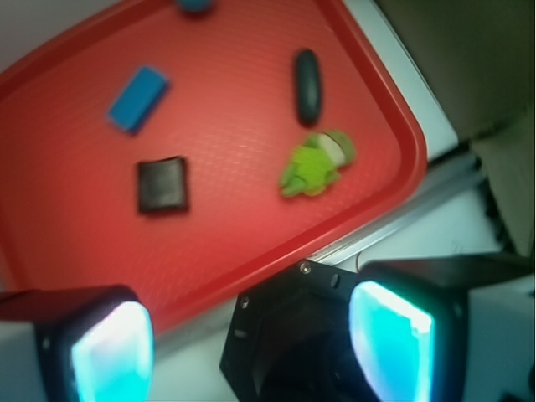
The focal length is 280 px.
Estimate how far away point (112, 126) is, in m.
0.260
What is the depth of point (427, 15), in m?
0.230
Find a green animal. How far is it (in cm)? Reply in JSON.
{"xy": [327, 151], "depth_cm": 23.0}
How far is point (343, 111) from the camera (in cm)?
26.4
